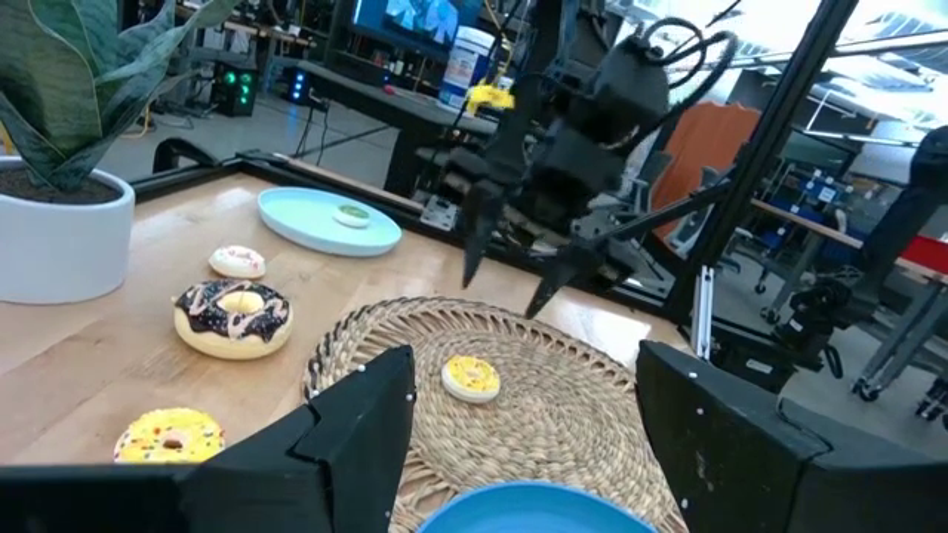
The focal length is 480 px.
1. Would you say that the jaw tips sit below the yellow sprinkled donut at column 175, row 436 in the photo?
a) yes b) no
b) no
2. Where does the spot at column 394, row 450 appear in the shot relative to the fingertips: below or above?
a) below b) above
a) below
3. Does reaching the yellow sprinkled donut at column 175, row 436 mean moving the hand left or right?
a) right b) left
b) left
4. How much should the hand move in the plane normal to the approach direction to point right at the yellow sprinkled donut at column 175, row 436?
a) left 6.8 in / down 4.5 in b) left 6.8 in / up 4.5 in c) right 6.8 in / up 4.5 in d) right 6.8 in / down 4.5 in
a) left 6.8 in / down 4.5 in
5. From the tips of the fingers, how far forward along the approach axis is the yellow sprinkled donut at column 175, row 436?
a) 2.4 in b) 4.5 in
b) 4.5 in
